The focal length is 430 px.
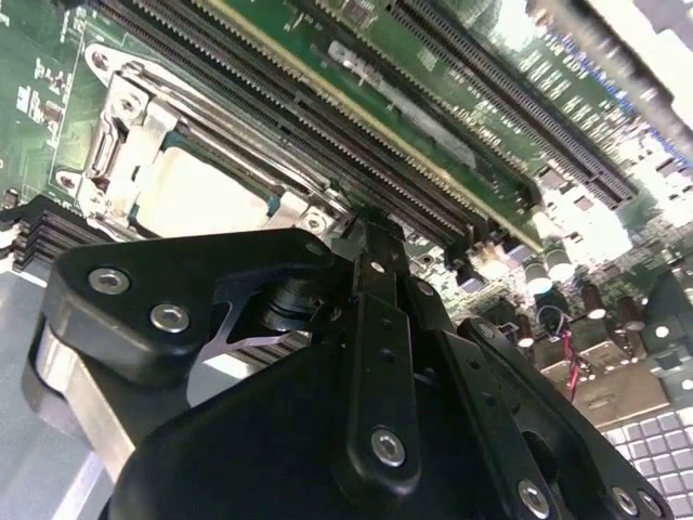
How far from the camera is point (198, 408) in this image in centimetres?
6.6

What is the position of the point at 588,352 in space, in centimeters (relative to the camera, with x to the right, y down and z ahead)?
(9.5, 3.8, 16.7)

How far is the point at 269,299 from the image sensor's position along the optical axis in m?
0.110

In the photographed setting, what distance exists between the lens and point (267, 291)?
11.0 centimetres

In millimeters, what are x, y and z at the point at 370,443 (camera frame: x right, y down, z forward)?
(4, 28, 64)

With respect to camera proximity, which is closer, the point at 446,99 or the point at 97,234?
the point at 446,99

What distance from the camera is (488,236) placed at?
5.51 inches

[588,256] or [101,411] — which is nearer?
[101,411]

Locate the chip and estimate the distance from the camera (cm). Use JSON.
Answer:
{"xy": [206, 195], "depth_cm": 15.0}

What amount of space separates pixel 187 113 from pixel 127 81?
0.062 feet

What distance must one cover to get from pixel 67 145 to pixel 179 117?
5.2cm

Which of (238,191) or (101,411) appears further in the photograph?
(238,191)

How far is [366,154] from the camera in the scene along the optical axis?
13.6 centimetres

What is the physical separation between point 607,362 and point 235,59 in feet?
0.569

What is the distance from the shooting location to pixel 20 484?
0.520 feet

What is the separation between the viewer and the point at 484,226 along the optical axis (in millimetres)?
143

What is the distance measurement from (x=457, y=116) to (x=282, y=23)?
0.186 feet

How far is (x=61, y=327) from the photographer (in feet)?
0.232
